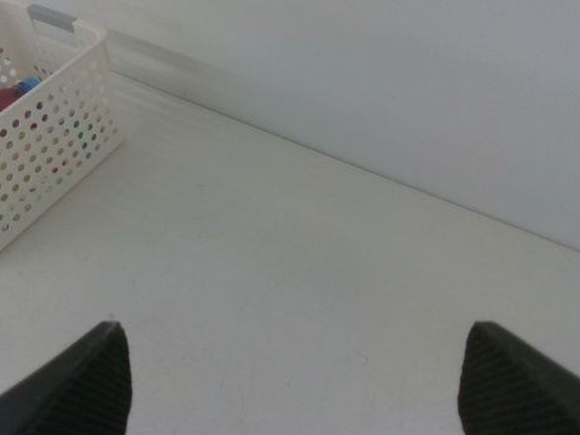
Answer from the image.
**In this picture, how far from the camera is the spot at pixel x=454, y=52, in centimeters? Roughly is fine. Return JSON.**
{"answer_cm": 49}

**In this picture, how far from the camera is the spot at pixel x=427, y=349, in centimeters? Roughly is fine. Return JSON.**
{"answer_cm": 49}

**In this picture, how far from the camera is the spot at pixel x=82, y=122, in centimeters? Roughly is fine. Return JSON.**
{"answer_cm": 60}

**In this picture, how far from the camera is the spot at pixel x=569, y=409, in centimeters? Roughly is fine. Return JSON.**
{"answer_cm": 8}

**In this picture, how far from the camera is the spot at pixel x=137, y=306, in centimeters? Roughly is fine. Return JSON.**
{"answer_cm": 52}

